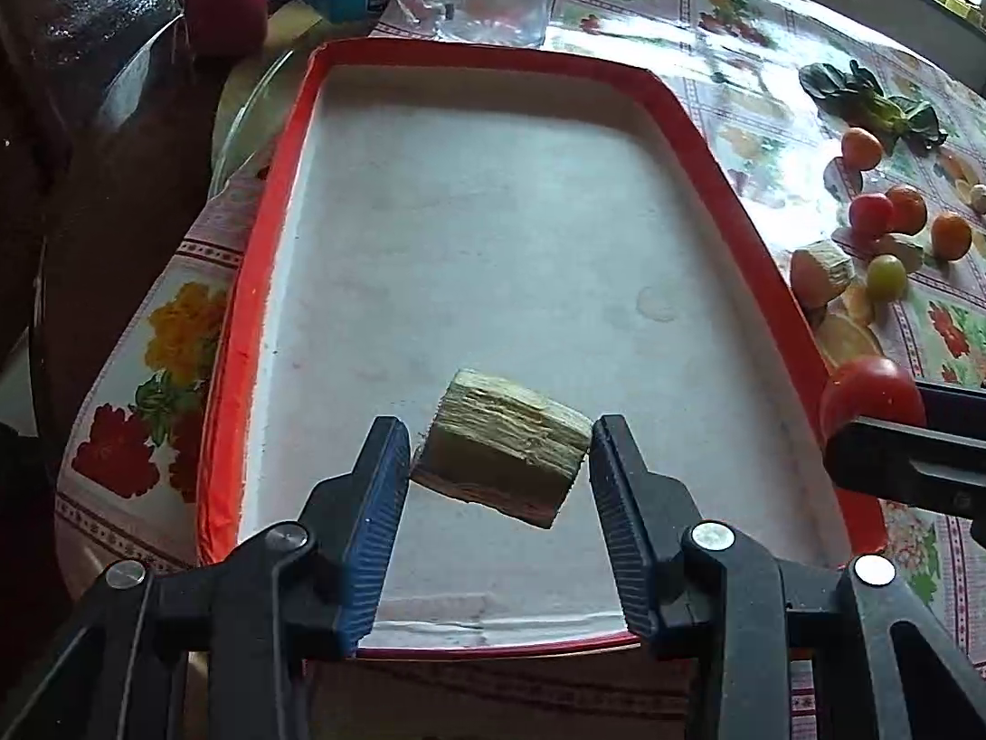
A grasp on the beige chunk requires a jaw opening of about 32 millimeters.
The camera sees the tray at a depth of 253 millimeters.
Ranking the red fruit and the small fruits by depth, the farther comes out as the small fruits.
